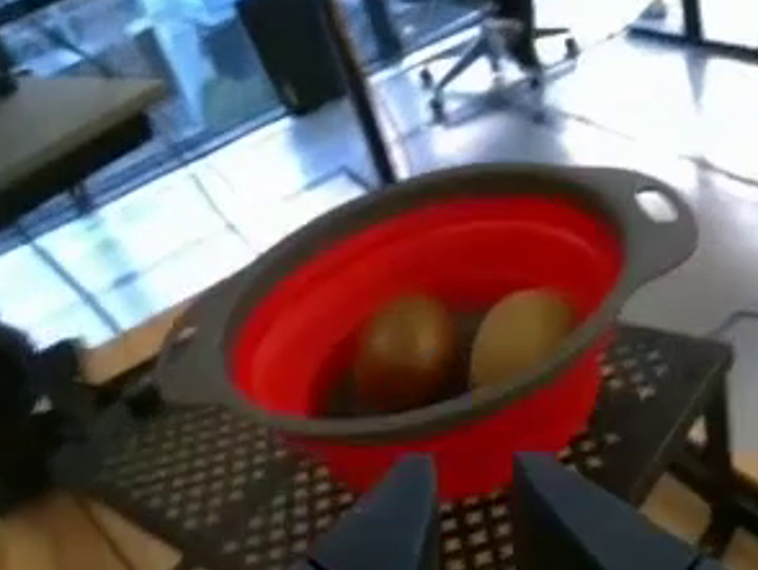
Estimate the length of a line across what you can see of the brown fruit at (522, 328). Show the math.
True size ≈ 5.7 cm
Opposite edges: (470, 381), (557, 294)
Size in pixels = √((557 − 470)² + (381 − 294)²) = 123 px
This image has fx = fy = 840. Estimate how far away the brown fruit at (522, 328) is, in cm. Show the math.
Depth = focal length × true size ÷ size in pixels = 840 × 5.7 ÷ 123 = 38.9 cm
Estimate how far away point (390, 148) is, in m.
2.941
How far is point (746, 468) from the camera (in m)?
0.478
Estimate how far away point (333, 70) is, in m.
3.884
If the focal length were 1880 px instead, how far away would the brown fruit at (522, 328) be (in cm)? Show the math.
Depth = focal length × true size ÷ size in pixels = 1880 × 5.7 ÷ 123 = 87.1 cm
